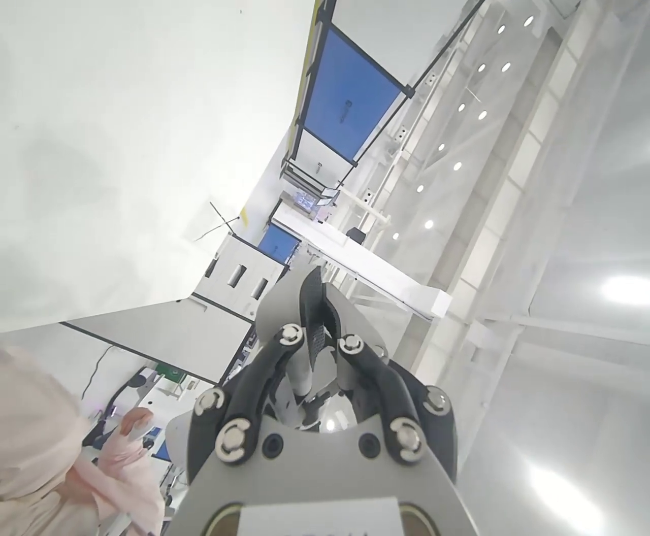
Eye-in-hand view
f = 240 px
Prompt: Note to self: check how much farther pixel (402, 336) is from the camera than pixel (505, 484).
Response: 1337mm.

Prompt: Hey, which is nearer the camera, pixel (212, 203) or pixel (126, 329)?
Response: Pixel (212, 203).

Prompt: does pixel (120, 182) sit closer to the lens than pixel (417, 226) does
Answer yes or no.
Response: Yes.

Prompt: what depth is pixel (218, 172) at
Response: 407mm.

